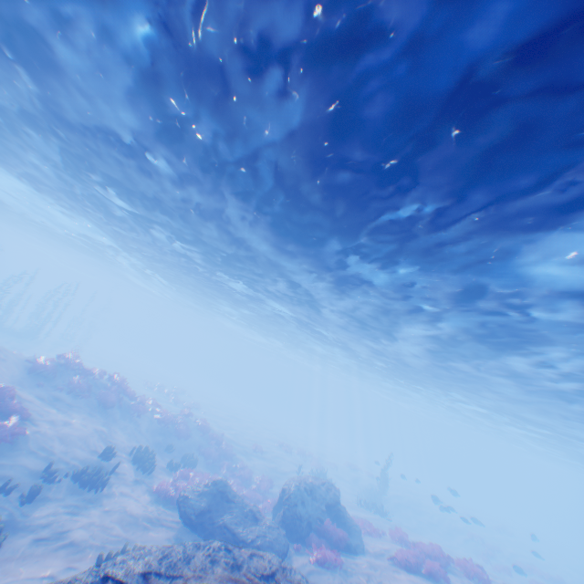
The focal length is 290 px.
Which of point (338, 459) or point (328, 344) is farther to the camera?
point (338, 459)

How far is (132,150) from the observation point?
38.3ft

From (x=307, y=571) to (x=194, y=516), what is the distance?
4902 millimetres

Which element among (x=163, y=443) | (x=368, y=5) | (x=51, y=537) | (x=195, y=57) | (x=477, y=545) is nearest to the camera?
(x=368, y=5)

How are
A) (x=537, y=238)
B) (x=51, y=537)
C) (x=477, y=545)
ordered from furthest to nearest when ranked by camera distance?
(x=477, y=545) → (x=51, y=537) → (x=537, y=238)

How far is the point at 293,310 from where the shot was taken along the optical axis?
84.4 ft

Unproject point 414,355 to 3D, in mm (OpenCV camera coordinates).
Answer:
(9950, 5141, 23672)

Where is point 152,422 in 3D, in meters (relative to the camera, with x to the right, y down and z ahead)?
(-10.29, 9.62, 21.59)

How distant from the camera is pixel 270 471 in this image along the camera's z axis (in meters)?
26.0

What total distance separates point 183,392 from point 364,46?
44.0 meters

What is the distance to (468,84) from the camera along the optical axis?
5.24 meters

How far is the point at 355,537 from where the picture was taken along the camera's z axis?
50.5 ft

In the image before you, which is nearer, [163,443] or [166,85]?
[166,85]

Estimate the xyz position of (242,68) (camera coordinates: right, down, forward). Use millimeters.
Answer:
(-1134, -5089, 6660)

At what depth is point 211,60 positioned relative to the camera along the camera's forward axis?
22.2 ft

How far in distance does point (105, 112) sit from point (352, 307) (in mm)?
15411

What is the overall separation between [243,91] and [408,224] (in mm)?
6065

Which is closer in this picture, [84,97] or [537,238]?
[537,238]

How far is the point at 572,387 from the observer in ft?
54.9

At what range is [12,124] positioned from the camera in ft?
45.0

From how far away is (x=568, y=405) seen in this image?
20.1 m

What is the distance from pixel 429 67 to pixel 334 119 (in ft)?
7.30

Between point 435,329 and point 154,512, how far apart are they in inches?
652
